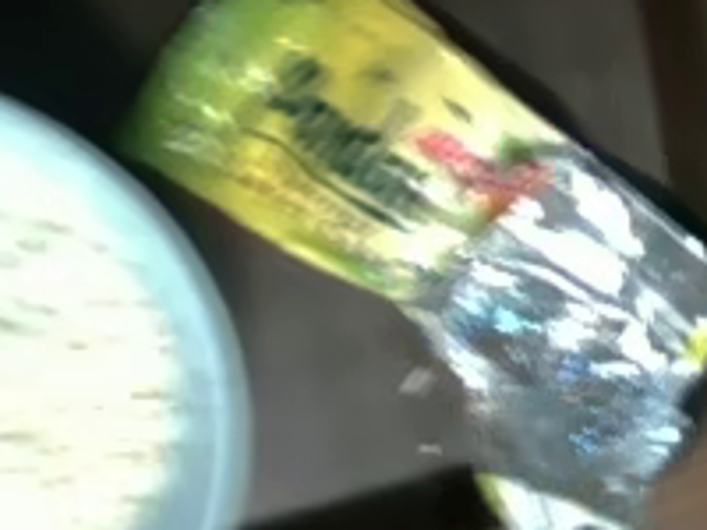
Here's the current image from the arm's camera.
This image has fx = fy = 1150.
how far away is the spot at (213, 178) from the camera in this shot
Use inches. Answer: 9.4 in
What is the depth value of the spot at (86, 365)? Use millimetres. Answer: 228 mm
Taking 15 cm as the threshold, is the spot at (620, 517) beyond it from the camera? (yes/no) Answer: yes
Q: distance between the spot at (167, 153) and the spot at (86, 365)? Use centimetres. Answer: 4.4 cm
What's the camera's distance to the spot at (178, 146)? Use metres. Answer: 0.238 m
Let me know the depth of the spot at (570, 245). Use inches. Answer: 9.4 in
